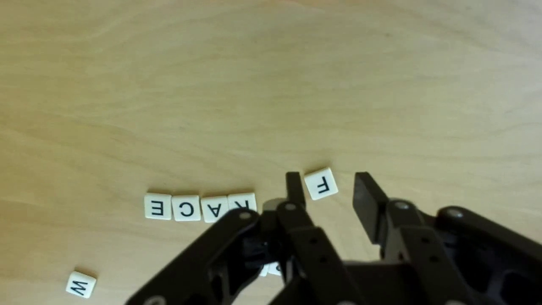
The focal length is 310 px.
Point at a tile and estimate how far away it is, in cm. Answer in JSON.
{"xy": [320, 183], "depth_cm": 21.0}
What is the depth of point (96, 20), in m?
0.181
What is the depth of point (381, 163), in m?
0.209
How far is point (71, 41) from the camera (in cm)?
18.5
